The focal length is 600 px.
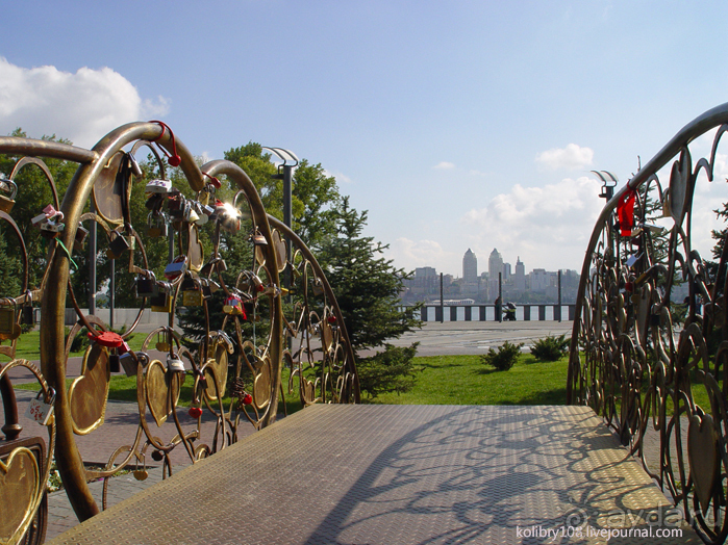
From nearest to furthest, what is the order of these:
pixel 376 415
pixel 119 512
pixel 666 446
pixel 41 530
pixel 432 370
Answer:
1. pixel 41 530
2. pixel 119 512
3. pixel 666 446
4. pixel 376 415
5. pixel 432 370

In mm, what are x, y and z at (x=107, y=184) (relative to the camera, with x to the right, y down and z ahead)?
(-802, -275, 1882)

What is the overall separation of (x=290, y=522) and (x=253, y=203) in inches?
74.5

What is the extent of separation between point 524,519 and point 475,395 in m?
7.72

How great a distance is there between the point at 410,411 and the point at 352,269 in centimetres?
514

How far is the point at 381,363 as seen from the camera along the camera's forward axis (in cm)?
922

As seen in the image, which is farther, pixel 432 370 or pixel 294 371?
pixel 432 370

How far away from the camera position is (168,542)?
169 cm

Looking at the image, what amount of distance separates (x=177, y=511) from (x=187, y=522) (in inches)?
3.8

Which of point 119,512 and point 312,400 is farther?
point 312,400

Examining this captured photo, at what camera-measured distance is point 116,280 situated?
1254 inches

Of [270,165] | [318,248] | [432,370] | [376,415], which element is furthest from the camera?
[270,165]

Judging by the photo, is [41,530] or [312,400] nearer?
[41,530]

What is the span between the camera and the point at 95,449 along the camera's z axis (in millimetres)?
6266

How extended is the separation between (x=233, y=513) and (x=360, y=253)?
738 centimetres

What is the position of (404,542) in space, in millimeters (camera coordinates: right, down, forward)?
(120, 800, 1778)

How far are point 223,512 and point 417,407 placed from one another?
2.36m

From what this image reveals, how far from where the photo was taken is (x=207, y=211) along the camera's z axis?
2.50 metres

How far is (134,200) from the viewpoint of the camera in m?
23.7

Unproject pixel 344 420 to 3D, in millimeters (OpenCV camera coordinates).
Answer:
(-119, 890, 3603)

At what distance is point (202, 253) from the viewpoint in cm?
250

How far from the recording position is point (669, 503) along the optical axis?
6.91 feet

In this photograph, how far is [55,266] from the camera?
1542 mm
